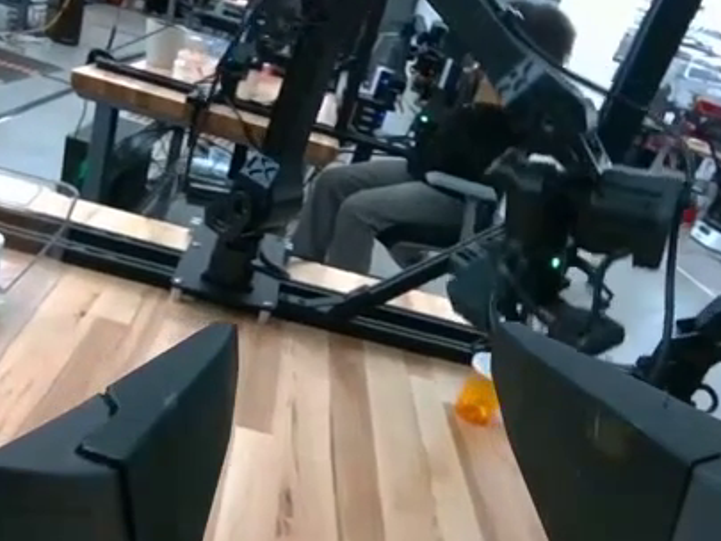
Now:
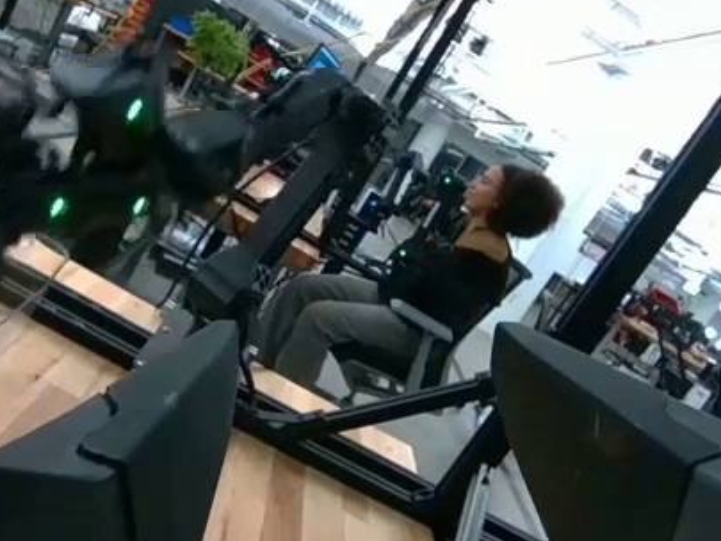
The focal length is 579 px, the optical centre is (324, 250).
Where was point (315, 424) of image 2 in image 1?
[362, 299]
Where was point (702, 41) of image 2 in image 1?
out of view
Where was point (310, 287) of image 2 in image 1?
[341, 180]
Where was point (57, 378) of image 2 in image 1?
[104, 310]
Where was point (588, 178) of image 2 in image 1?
[605, 1]
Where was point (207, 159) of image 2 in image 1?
moved
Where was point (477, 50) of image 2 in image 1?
out of view
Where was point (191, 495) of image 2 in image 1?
on the gripper
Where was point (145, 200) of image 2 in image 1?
moved
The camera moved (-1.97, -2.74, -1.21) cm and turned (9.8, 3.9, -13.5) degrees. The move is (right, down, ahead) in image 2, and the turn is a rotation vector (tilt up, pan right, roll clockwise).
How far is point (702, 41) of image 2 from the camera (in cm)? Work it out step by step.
Match in image 1: out of view, so can't triangulate
Depth by eye ≈ 370.2 cm
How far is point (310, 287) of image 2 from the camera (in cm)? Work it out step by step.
Match in image 1: (341, 180)
Lens distortion: small
Corrected for the turn = (341, 180) rotated by (-9.8, -3.9, 13.5) degrees = (306, 280)
Disparity in y = 280 - 287 = -7 px, too small to triangulate
Depth by eye ≈ 196.2 cm
